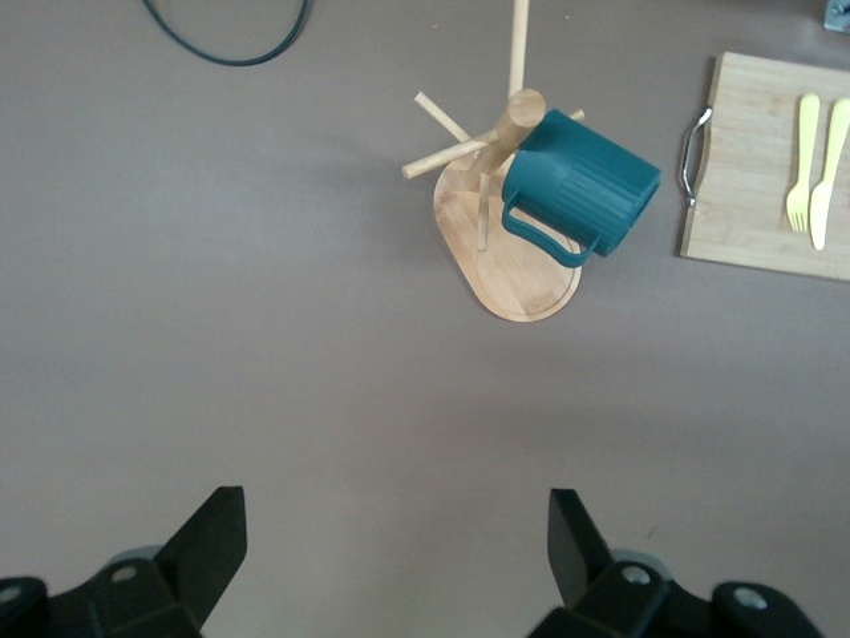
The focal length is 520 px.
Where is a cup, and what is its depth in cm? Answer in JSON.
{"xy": [571, 178], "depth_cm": 37.8}
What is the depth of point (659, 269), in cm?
63.6
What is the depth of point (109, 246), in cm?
61.0
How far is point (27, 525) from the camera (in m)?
0.64
